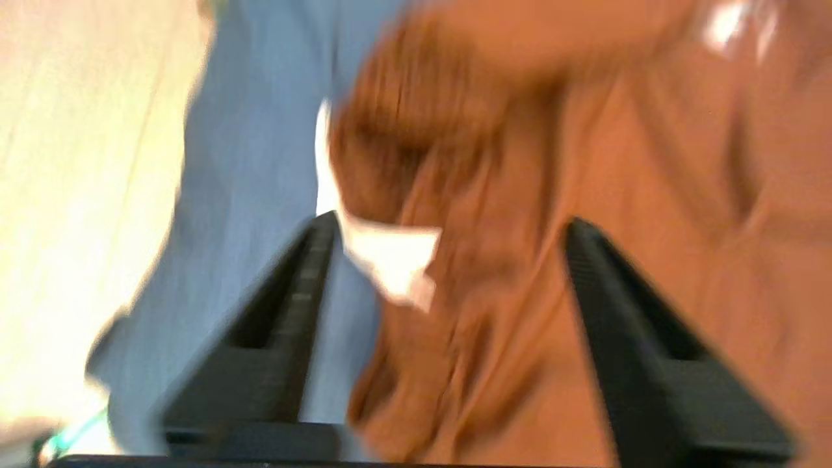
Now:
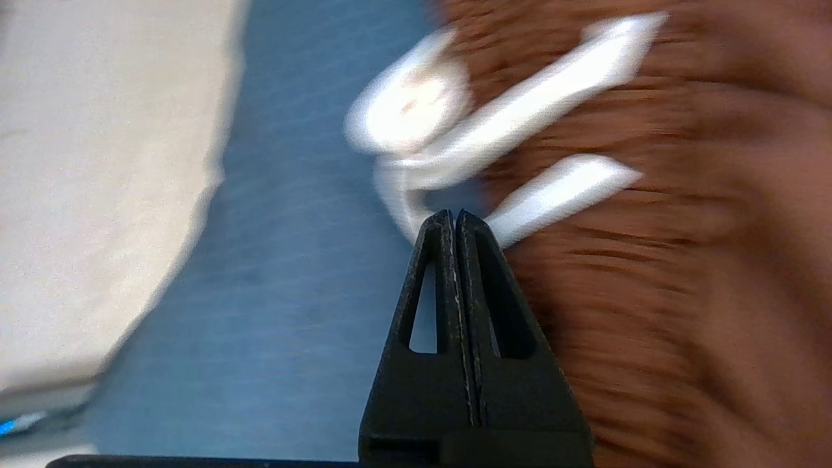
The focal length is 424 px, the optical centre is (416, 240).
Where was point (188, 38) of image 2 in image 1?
[106, 116]
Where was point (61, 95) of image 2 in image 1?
out of view
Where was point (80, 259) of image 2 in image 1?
out of view
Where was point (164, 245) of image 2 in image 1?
[90, 309]
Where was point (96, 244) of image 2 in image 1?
[12, 317]
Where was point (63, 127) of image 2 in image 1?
out of view
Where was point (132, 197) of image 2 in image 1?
[53, 267]
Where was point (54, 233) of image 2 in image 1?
out of view
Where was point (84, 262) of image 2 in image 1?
out of view
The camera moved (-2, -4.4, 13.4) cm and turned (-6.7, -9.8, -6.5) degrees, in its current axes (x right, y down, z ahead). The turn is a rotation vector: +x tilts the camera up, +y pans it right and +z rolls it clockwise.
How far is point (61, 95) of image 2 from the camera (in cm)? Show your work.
Same point in image 1: out of view, so can't triangulate
Depth by eye ≈ 83.3 cm
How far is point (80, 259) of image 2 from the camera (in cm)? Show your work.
Same point in image 1: out of view, so can't triangulate
Depth by eye ≈ 82.3 cm
